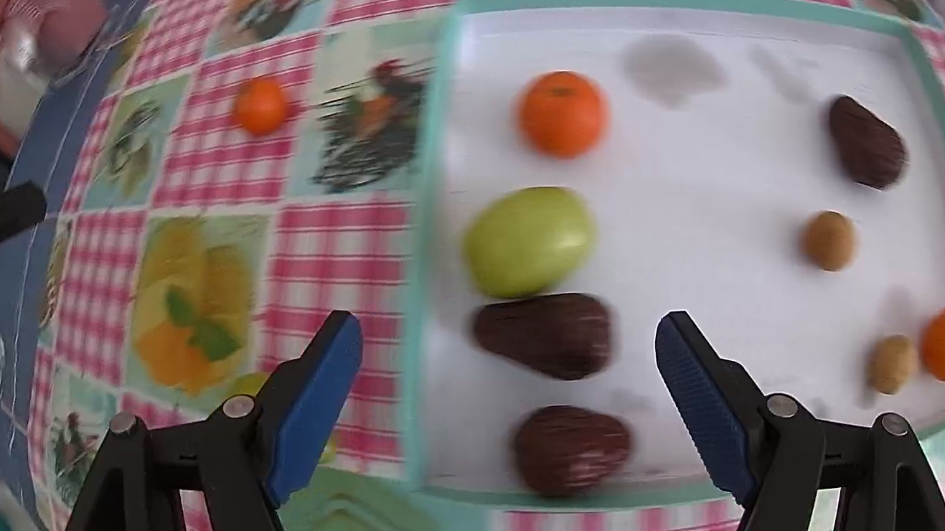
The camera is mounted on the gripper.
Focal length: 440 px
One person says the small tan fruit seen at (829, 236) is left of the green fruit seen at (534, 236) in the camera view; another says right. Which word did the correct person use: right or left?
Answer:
Right
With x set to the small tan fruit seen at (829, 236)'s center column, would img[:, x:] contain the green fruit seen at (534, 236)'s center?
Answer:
No
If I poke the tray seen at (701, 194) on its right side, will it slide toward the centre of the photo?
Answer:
Yes
